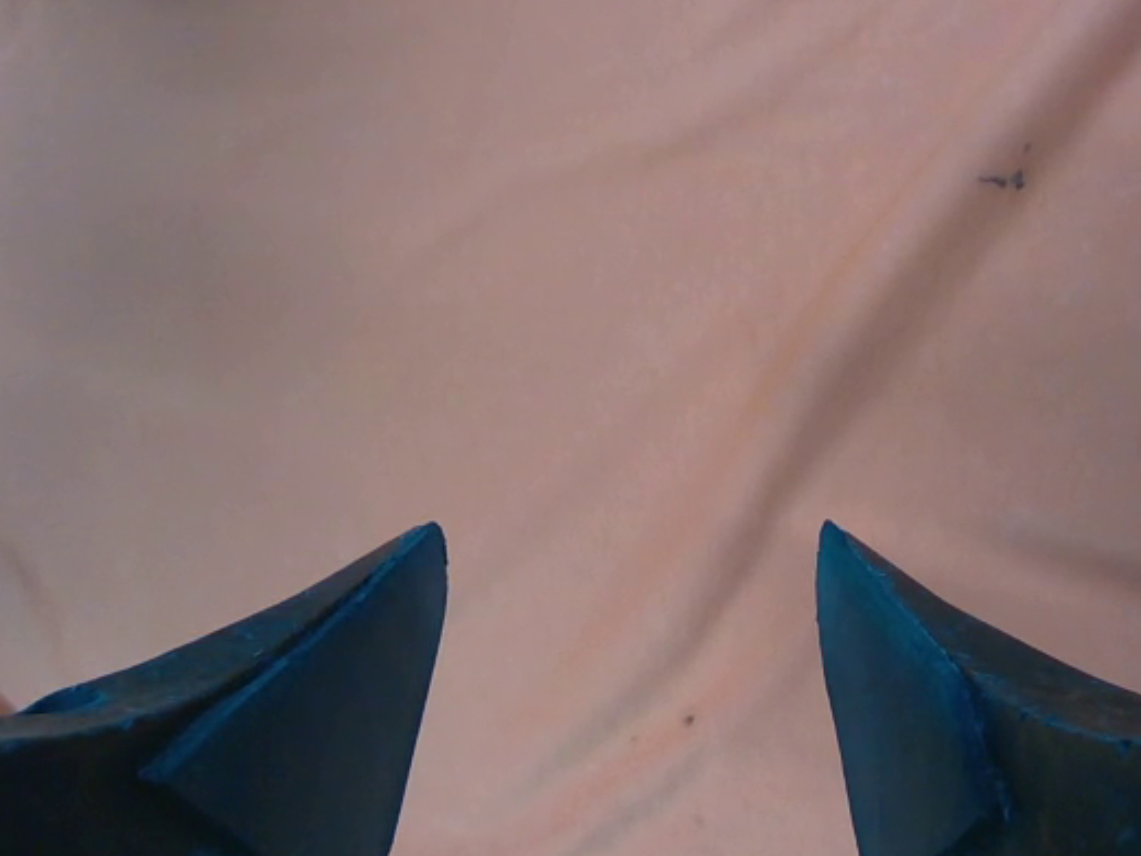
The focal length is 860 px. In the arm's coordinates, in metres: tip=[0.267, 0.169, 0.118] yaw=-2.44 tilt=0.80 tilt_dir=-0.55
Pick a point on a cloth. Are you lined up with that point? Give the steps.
Cloth: pixel (588, 248)
Spot straight below the gripper: (758, 462)
Gap right in the image ≈ -0.052 m
Gap up in the image ≈ 0.062 m
Image right, in the arm's axes = (cos(yaw), sin(yaw)) = (cos(-2.44), sin(-2.44)) = (-0.764, -0.645)
Image up, in the arm's axes = (-sin(yaw), cos(yaw)) = (0.645, -0.764)
Move = gap right × image right + gap up × image up = -0.052 × (-0.764, -0.645) + 0.062 × (0.645, -0.764) = (0.080, -0.014) m
New position = tip + move = (0.267, 0.169) + (0.080, -0.014) = (0.347, 0.155) m
Distance to move = √(0.080² + (-0.014)²) = 0.081 m
Lined up (within 0.02 m)? 0.081 ≥ 0.02, so no
